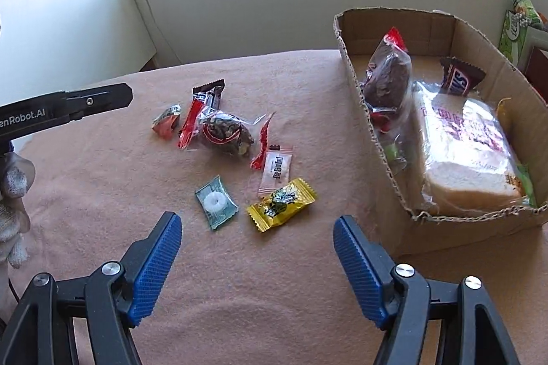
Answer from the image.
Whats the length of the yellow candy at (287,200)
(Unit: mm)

Around 47 mm long.

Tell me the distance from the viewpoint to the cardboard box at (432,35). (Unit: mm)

247 mm or so.

